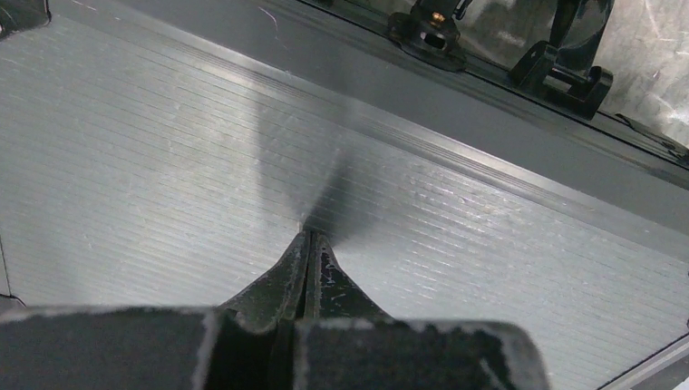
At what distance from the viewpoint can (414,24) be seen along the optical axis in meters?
0.142

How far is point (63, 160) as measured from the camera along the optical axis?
0.131m

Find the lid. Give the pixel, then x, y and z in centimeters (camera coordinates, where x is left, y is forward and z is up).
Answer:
(173, 156), at (5.6, 12.6, 1.3)

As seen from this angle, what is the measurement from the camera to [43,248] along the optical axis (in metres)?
0.158

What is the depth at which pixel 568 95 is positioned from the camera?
16.0 cm

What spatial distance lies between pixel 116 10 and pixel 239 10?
0.033 m

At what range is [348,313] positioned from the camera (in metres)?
0.076

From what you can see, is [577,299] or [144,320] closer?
[144,320]

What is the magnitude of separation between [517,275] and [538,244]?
1.6 centimetres

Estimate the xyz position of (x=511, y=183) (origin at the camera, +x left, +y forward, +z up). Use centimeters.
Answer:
(-5.3, 12.7, 0.4)

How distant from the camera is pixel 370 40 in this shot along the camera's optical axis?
0.125 meters

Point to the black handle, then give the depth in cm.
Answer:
[572, 56], 16.2 cm

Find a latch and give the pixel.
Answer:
(427, 24)

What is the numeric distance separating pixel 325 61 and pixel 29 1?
8.1 centimetres

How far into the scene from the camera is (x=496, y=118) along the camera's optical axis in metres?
0.121

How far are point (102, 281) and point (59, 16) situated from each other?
11.2 cm

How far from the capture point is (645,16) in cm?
18.6

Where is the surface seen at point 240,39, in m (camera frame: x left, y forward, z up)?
(0.029, 0.106, 0.043)

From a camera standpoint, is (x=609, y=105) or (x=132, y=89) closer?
(x=132, y=89)

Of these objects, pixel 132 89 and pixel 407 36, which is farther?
pixel 407 36
